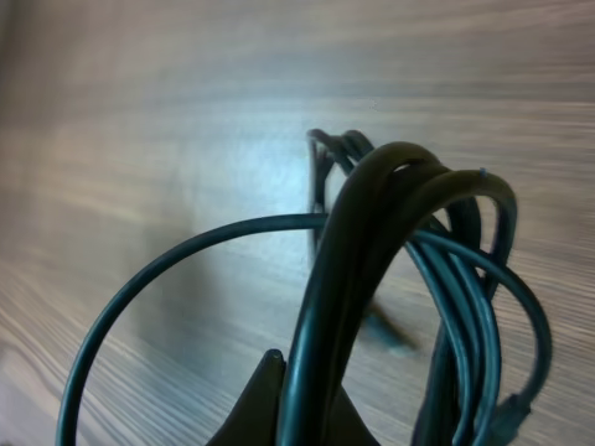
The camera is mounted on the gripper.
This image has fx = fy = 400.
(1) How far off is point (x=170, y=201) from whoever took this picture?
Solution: 0.447 m
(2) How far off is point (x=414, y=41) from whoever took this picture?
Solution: 0.317 m
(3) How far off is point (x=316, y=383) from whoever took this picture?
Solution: 0.061 m
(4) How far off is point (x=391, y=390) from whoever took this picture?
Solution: 0.286 m
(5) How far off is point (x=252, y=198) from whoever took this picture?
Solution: 0.383 m
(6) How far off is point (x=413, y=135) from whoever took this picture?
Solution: 0.307 m
